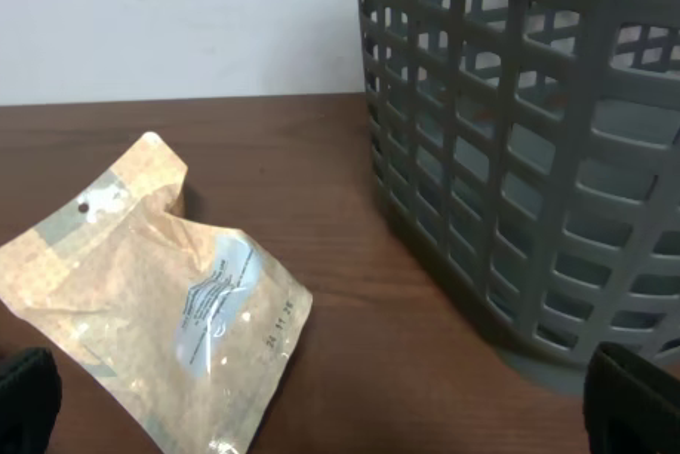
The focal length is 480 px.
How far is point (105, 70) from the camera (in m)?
0.600
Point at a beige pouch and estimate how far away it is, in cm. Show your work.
Pixel: (153, 291)
Edges: (95, 377), (243, 234)
Size in pixels = sqrt((243 - 95)**2 + (377 - 234)**2) = 206 px
Real size ~ 11.8 cm
Distance = focal length * real size / size in pixels = 480 * 11.8 / 206 = 27.5 cm
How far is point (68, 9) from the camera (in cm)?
55.9
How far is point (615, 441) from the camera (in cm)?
7.8
